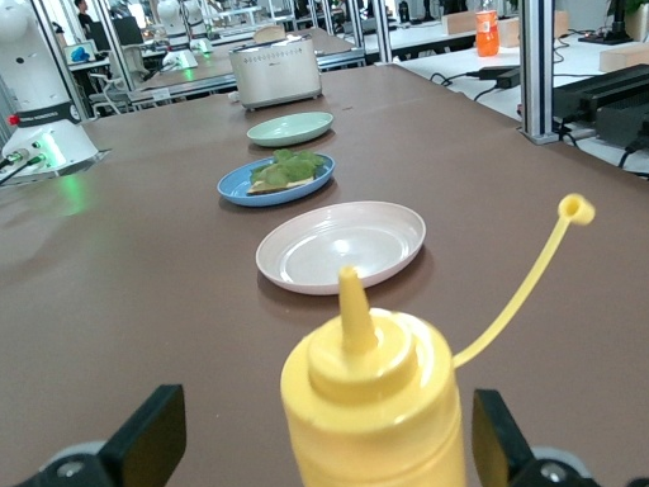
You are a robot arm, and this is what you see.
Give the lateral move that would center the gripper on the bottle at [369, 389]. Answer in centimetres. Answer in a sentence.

In the left-right direction, the bottle at [369, 389] is displaced from the claw by 1.2 cm to the right.

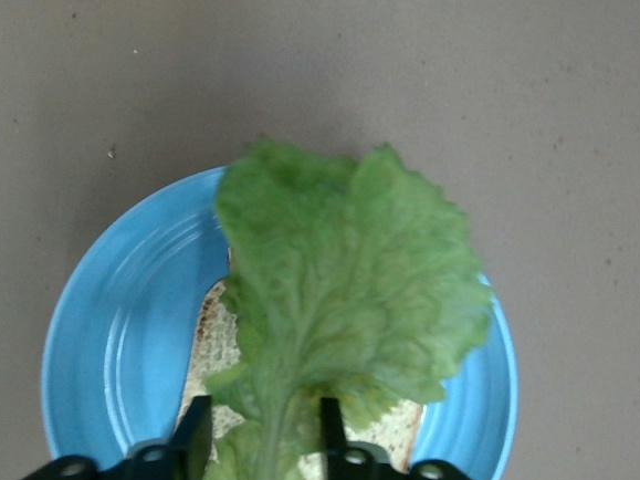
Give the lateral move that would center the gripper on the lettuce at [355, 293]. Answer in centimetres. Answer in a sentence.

In the left-right direction, the lettuce is displaced from the claw by 3.1 cm to the right.

